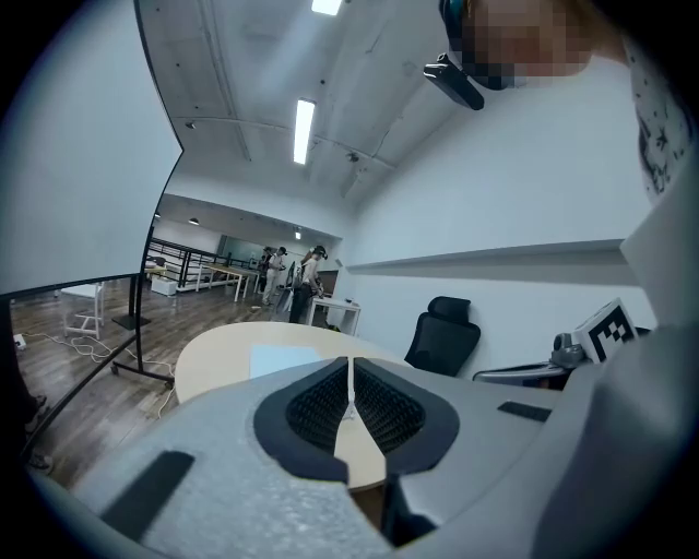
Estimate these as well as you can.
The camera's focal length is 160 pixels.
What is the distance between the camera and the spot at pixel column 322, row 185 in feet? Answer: 11.7
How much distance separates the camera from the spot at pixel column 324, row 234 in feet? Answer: 12.3
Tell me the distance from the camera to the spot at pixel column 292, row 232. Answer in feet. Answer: 16.6
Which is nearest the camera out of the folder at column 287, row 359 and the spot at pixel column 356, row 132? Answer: folder at column 287, row 359
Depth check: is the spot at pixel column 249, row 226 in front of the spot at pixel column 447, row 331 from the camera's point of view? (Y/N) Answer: N
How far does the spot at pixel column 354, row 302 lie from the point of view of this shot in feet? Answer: 9.8
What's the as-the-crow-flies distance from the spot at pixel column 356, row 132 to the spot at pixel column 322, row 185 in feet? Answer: 5.7
